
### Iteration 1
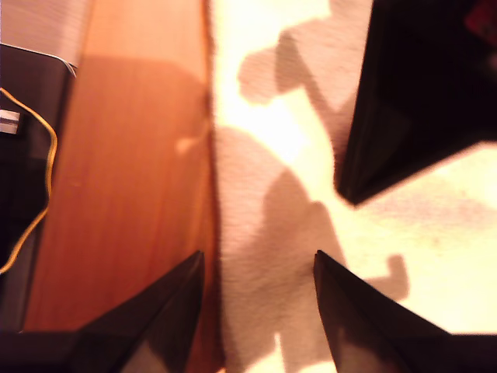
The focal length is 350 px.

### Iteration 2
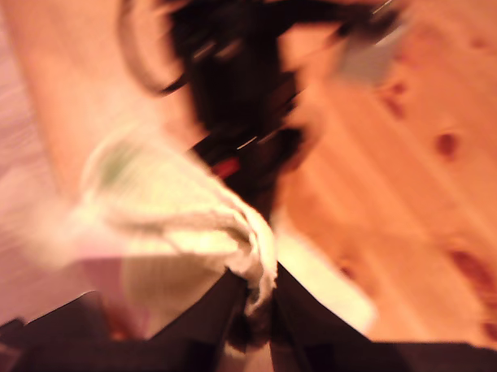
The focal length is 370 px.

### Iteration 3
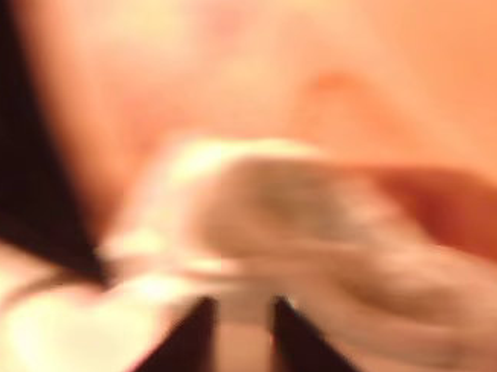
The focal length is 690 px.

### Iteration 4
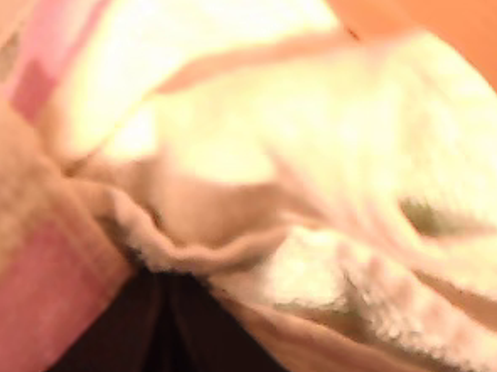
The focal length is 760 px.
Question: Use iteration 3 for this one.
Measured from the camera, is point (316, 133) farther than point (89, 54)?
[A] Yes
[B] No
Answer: [B] No

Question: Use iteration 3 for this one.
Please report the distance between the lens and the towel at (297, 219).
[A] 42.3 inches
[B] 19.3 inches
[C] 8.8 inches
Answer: [C] 8.8 inches

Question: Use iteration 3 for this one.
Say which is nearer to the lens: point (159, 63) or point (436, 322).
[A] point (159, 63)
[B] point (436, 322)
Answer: [B] point (436, 322)

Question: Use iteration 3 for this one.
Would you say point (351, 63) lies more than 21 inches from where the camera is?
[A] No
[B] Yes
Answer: [A] No

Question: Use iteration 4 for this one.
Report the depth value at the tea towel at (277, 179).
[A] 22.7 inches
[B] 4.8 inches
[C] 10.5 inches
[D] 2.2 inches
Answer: [B] 4.8 inches

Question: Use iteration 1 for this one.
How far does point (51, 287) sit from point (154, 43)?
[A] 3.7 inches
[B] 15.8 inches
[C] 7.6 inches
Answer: [A] 3.7 inches

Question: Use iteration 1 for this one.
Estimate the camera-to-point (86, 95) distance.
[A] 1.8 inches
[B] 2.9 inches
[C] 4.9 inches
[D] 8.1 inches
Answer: [C] 4.9 inches

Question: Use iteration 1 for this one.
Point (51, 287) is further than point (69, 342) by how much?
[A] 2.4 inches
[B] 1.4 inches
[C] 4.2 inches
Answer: [A] 2.4 inches

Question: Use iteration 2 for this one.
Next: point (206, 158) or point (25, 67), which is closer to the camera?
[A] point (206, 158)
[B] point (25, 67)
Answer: [A] point (206, 158)

